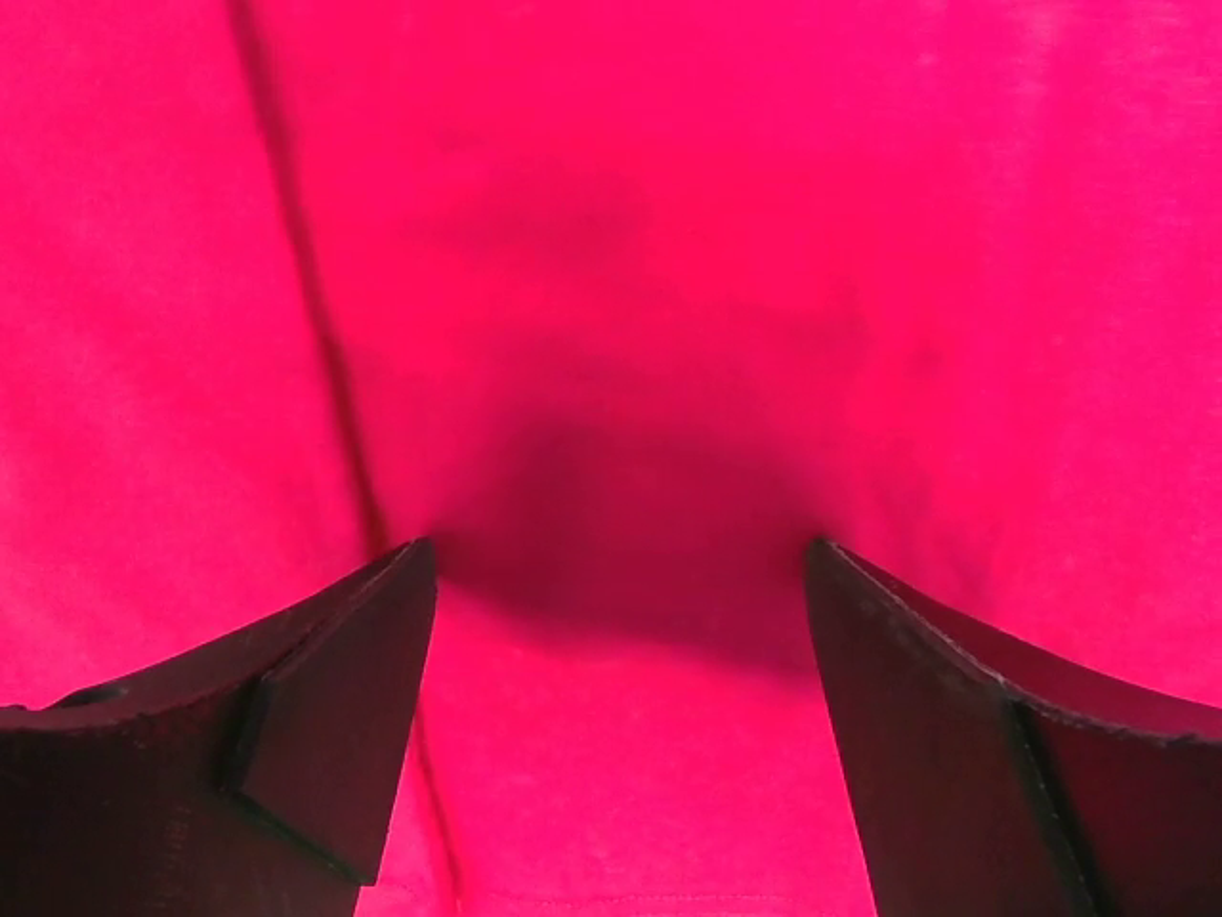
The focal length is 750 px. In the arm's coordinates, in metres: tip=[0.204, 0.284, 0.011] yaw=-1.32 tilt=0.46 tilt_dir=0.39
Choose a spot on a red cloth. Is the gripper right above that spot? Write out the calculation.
Red cloth: at (701, 285)
Going straight down, the gripper lands at: (619, 558)
Error right in the picture ~ 0.014 m
Error up in the picture ~ 0.055 m
Picture right, in the arm's axes = (cos(yaw), sin(yaw)) = (cos(-1.32), sin(-1.32)) = (0.248, -0.969)
Picture up, in the arm's axes = (-sin(yaw), cos(yaw)) = (0.969, 0.248)
Move = error right * picture right + error up * picture up = 0.014 * (0.248, -0.969) + 0.055 * (0.969, 0.248) = (0.057, 0.000) m
Target = tip + move = (0.204, 0.284) + (0.057, 0.000) = (0.261, 0.284) m
Length of the move = sqrt(0.057**2 + 0.000**2) = 0.057 m
Lined up (within 0.02 m)? 0.057 >= 0.02, so no
